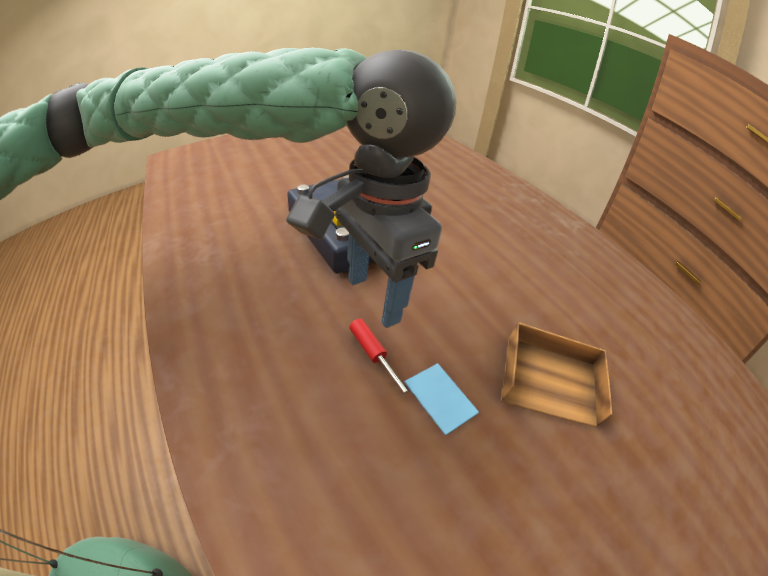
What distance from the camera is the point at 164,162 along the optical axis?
81.6cm

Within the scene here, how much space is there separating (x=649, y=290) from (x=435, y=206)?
21.22 inches

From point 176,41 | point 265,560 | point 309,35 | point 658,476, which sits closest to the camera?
point 265,560

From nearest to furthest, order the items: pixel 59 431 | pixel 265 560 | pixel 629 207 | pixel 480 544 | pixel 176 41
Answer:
1. pixel 265 560
2. pixel 480 544
3. pixel 59 431
4. pixel 629 207
5. pixel 176 41

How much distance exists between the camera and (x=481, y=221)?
2.316ft

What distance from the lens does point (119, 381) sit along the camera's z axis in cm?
104.9

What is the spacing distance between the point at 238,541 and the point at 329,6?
318.5 cm

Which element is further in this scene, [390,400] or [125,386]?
[125,386]

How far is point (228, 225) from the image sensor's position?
606mm

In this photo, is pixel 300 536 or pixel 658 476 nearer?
pixel 300 536

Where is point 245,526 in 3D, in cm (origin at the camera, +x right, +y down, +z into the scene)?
(-13.7, 23.6, 25.8)

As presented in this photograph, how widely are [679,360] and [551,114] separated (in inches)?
101.29

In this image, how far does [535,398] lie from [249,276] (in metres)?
0.457

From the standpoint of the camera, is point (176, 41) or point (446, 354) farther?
point (176, 41)

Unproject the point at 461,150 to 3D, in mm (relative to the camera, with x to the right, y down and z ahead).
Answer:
(255, -452, 1034)

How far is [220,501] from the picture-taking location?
0.271 m

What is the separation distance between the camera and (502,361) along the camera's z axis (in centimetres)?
44.2

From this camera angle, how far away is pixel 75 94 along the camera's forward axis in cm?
27.5

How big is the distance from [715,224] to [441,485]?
4.710 ft

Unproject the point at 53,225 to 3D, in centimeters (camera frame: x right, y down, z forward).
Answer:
(-260.1, -49.2, 173.1)

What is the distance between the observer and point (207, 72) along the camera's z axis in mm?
229

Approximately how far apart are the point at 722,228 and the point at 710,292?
276 millimetres

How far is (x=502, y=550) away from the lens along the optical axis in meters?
0.261
